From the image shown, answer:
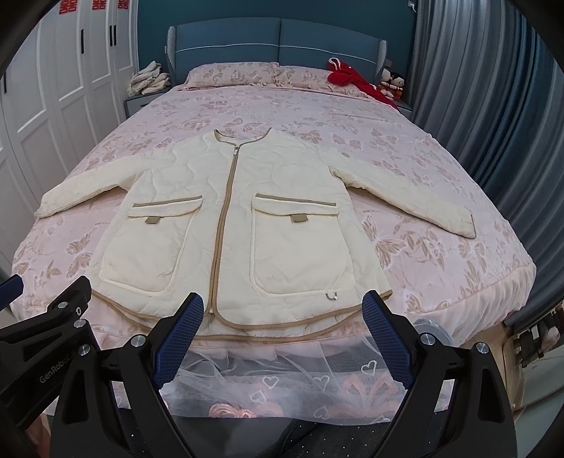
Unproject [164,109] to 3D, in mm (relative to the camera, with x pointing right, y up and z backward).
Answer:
(-628, 670, -885)

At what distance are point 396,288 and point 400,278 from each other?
2.4cm

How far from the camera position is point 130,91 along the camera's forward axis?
1312 millimetres

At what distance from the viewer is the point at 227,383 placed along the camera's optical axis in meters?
0.238

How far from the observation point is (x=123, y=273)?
0.898 ft

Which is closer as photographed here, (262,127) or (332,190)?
(332,190)

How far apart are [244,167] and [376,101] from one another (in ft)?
4.710

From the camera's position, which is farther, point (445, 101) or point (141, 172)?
point (445, 101)

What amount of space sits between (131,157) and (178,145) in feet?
0.512

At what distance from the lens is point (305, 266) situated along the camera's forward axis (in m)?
0.320

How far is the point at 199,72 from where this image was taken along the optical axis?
3.817 feet

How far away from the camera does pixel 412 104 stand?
5.417 feet

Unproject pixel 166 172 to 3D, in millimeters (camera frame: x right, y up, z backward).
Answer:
(-284, 157, -462)

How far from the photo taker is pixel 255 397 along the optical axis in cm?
22.9

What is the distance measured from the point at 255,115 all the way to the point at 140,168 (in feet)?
1.806

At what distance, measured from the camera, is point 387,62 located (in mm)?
1537

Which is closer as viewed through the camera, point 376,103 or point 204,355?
point 204,355

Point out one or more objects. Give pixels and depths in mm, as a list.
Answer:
- zip (222, 218): 375 mm
